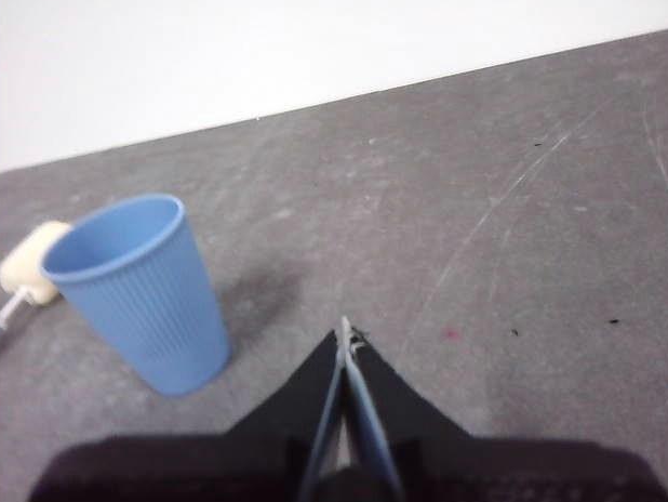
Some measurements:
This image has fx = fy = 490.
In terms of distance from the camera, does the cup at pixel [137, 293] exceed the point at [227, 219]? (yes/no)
no
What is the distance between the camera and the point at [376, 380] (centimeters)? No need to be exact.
approx. 10 centimeters
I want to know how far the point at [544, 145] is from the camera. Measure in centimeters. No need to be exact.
approx. 45 centimeters
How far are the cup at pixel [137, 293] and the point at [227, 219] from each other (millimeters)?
approx. 250 millimeters
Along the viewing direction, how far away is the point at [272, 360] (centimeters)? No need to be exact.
approx. 32 centimeters
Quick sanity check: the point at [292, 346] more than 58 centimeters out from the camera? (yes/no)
no
